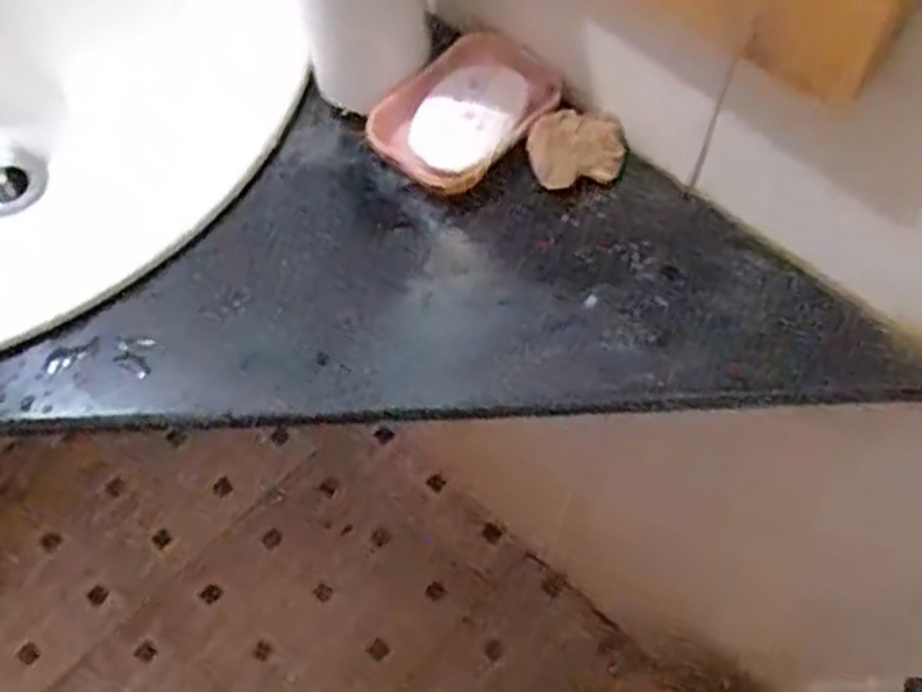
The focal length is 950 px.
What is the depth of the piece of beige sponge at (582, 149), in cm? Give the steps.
Edge pixels: (526, 149), (627, 149)
Real span ≈ 5.6 cm
Span in the image = 627 - 526 = 101 px
Distance = focal length · real span / span in the image = 950 · 5.6 / 101 = 52.7 cm
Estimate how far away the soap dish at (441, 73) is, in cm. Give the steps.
Edge pixels: (401, 170), (527, 49)
Real span ≈ 9.7 cm
Span in the image = √((527 - 401)² + (170 - 49)²) = 175 px
Distance = focal length · real span / span in the image = 950 · 9.7 / 175 = 52.7 cm
